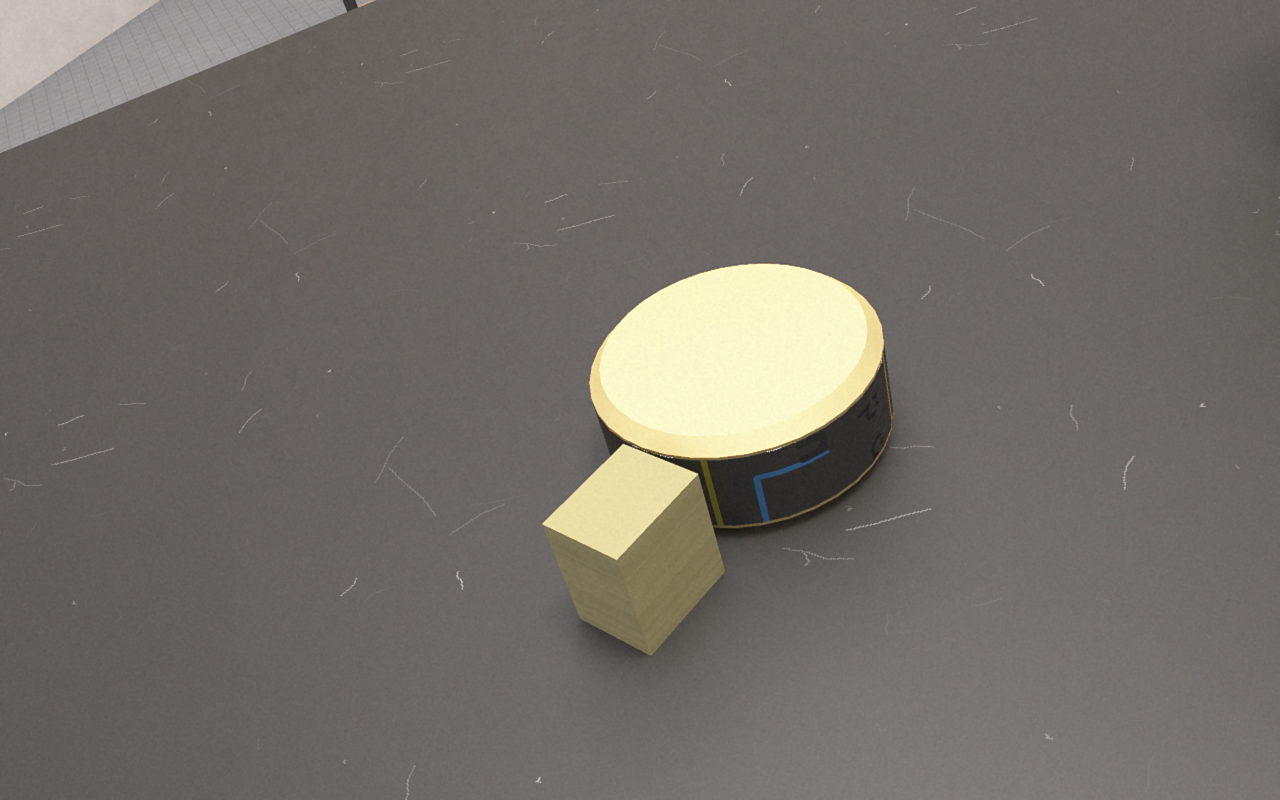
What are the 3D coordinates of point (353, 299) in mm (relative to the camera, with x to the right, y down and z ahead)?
(-112, -39, 492)

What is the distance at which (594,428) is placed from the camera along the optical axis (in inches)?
15.71

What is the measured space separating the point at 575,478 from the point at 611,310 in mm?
85

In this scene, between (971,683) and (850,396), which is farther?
(850,396)

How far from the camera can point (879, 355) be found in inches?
13.58

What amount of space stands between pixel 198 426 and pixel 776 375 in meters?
0.223

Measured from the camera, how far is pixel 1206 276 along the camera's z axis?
387 millimetres

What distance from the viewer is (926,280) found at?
41.8 cm

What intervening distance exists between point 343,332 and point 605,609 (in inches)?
7.85

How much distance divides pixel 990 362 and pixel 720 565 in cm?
10.9

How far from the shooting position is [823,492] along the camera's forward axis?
34.3 centimetres

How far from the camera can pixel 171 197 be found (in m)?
0.601

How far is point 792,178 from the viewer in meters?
0.485

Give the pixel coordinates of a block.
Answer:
(636, 547)

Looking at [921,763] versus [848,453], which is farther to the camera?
[848,453]

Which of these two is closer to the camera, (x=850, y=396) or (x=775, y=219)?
(x=850, y=396)

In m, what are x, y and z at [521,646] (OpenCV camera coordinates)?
(-0.032, 0.066, 0.337)

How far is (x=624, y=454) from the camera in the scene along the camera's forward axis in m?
0.330
